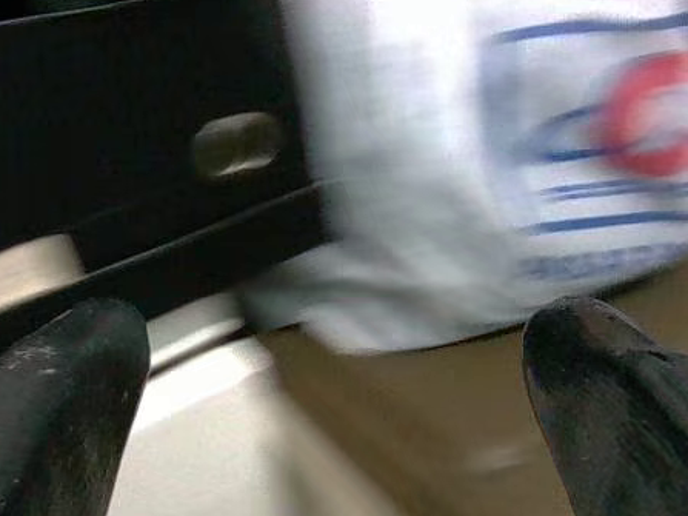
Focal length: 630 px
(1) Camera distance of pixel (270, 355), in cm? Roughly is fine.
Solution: About 35cm.
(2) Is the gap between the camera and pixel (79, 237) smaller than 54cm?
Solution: Yes.
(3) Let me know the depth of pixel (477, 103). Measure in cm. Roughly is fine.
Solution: About 33cm.
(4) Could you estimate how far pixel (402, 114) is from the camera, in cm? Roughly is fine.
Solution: About 33cm.
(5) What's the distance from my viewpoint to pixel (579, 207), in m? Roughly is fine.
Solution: About 0.34m.
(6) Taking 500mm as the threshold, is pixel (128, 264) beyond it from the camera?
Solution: No.
